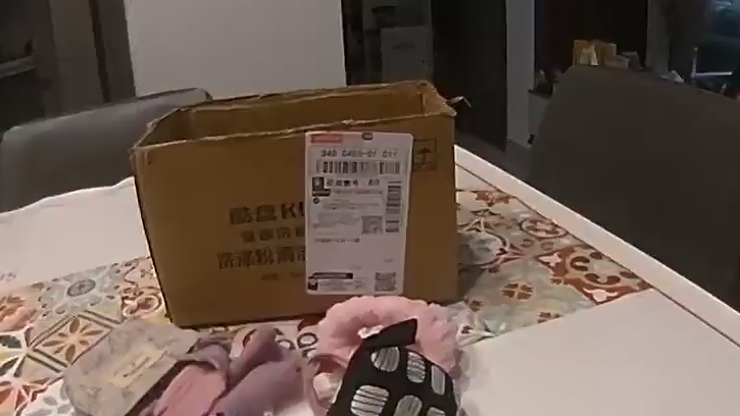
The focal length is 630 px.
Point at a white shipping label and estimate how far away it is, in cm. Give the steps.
Position in the image: (354, 168)
Edge pixels: (305, 212), (406, 213)
Size in the image = √((406 − 305)² + (213 − 212)²) = 101 px
Real size ≈ 7.3 cm
Distance = focal length × real size ÷ size in the image = 630 × 7.3 ÷ 101 = 45.5 cm
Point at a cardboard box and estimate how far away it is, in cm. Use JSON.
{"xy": [217, 168], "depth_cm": 41.6}
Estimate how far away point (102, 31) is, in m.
1.386
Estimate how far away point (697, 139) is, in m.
0.609
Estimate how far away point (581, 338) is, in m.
0.455
